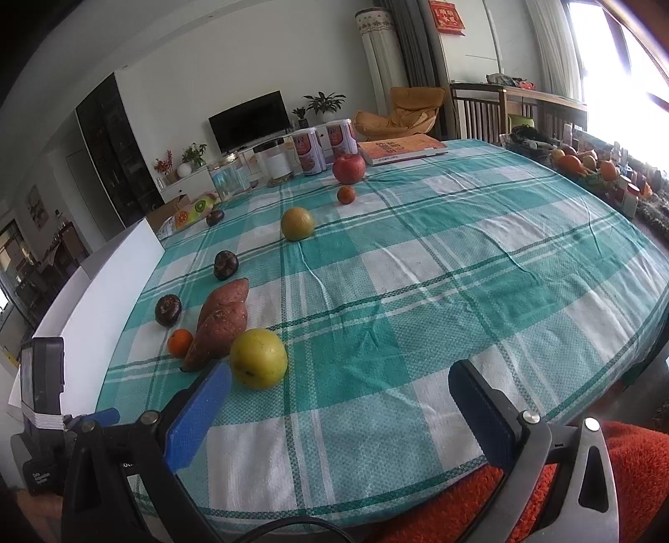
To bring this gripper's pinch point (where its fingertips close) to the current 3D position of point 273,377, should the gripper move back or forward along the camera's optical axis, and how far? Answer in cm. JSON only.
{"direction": "forward", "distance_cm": 5.5}

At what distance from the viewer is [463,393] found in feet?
0.302

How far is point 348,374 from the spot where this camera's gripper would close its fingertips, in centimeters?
7.6

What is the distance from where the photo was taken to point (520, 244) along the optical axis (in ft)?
0.842

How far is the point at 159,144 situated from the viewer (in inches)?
86.47

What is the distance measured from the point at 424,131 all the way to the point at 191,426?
2098 millimetres

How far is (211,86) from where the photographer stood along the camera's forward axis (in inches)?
77.16

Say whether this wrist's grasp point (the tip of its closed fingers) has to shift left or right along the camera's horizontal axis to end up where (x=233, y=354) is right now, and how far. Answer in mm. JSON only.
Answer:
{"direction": "left", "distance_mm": 82}

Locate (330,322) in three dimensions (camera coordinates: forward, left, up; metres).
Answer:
(0.242, 0.007, -0.033)

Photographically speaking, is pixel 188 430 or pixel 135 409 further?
pixel 135 409

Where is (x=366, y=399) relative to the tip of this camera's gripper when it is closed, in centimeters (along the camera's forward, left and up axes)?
(4.8, -2.0, -4.6)

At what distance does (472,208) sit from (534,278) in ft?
0.540

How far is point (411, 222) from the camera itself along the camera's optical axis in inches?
13.51

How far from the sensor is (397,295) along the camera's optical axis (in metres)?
0.249

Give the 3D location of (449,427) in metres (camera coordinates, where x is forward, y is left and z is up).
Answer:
(0.145, -0.075, -0.096)

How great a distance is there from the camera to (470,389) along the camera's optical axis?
0.086 metres

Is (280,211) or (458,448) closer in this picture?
(458,448)

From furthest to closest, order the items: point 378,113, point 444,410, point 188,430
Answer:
point 378,113 > point 444,410 > point 188,430

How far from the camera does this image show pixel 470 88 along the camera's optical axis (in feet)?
4.819

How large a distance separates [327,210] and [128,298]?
39.3 cm

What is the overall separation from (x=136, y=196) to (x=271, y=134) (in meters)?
1.937

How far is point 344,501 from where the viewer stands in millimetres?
124

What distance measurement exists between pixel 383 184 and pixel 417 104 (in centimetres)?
211.2

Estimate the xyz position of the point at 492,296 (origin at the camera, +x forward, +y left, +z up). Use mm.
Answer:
(216, -147, -9)

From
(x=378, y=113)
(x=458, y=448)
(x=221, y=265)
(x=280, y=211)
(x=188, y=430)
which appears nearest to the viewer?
(x=188, y=430)

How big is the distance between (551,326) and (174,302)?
0.434 m

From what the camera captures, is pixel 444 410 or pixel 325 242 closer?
pixel 444 410
